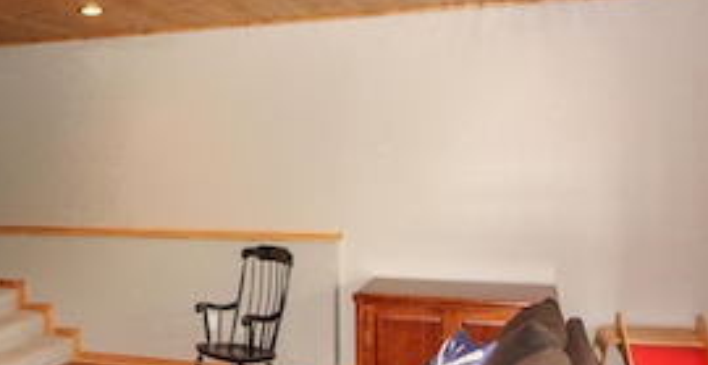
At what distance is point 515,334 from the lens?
10.3 feet

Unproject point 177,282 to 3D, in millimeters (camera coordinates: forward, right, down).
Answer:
(5791, -1335, 745)

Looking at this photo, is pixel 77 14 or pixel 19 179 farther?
pixel 19 179

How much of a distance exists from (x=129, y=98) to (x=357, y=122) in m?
1.79

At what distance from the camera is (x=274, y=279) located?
18.6ft

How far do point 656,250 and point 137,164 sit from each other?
3.62 m

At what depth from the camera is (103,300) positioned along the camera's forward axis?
5.91 m

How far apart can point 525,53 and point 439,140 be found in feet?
2.52

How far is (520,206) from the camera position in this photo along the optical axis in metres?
5.38

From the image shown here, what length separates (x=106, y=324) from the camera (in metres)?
5.89

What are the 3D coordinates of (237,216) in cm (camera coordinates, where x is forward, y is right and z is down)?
(581, -88, 25)

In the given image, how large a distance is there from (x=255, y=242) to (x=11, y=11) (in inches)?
90.3

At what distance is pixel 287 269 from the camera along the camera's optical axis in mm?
5596

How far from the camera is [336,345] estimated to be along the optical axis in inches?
219

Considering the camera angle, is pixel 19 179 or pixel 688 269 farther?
pixel 19 179

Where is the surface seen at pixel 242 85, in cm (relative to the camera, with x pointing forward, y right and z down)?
(574, -83, -71)

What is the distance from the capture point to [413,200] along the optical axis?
18.1ft

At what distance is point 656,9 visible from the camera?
5.18 meters

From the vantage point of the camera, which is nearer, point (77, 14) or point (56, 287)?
point (77, 14)

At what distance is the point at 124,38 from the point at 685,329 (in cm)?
428

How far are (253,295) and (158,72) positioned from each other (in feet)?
5.99
